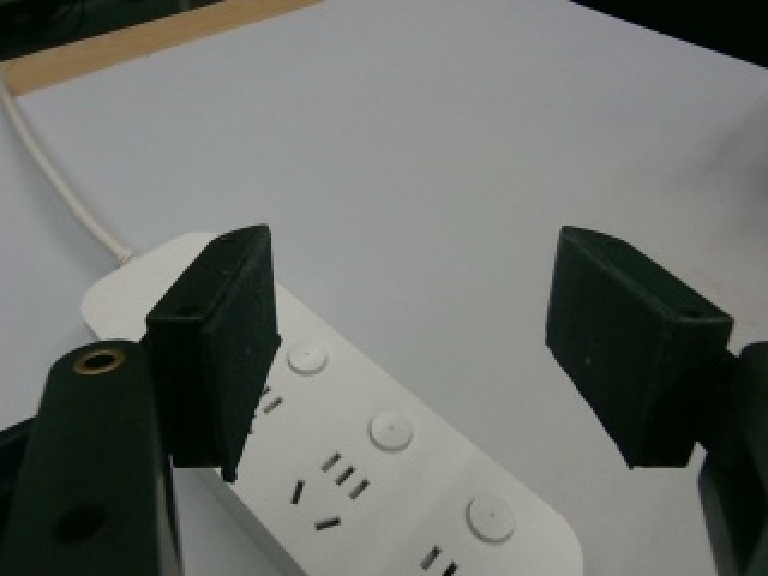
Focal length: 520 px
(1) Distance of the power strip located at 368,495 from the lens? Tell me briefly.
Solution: Looks like 166 millimeters.
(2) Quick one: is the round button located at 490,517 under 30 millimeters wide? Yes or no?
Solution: Yes
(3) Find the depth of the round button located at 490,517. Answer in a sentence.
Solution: It's about 163 millimeters away.
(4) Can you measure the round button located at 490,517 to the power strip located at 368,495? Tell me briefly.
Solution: Around 39 millimeters, point to point.
